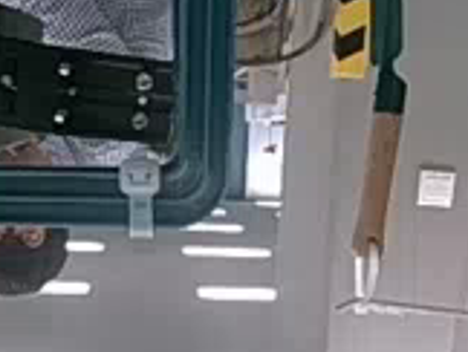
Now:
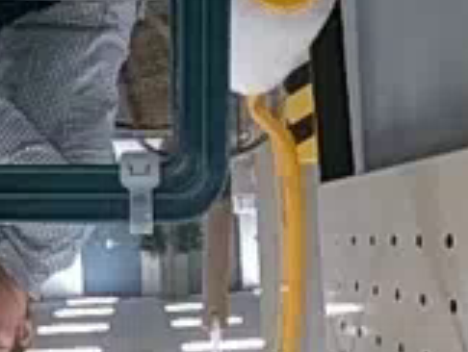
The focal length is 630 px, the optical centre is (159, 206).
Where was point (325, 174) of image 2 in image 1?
out of view
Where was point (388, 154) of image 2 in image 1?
out of view
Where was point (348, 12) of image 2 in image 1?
out of view
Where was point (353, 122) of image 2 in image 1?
out of view
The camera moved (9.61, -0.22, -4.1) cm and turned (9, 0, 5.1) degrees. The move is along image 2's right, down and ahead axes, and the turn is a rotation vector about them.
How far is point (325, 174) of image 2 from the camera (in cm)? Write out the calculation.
Match in image 1: out of view, so can't triangulate
Depth ≈ 45.9 cm
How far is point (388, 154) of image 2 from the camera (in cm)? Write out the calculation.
Match in image 1: out of view, so can't triangulate
Depth ≈ 41.2 cm
